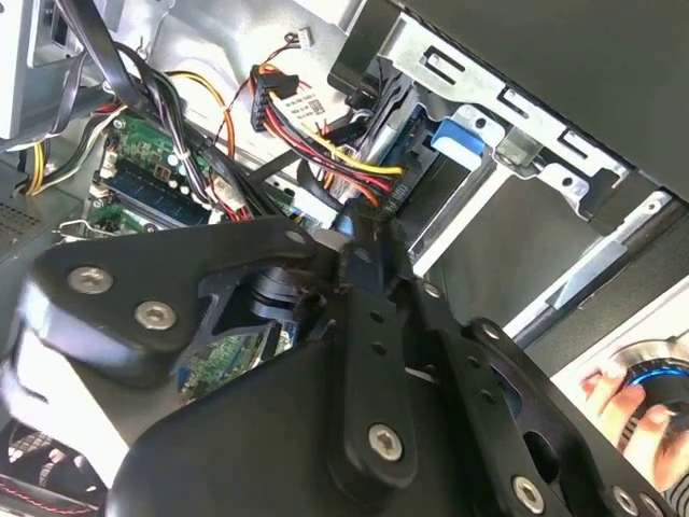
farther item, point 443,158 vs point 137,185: Point 137,185
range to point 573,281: 148 mm
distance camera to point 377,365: 77 mm
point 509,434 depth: 75 mm
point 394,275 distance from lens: 126 mm
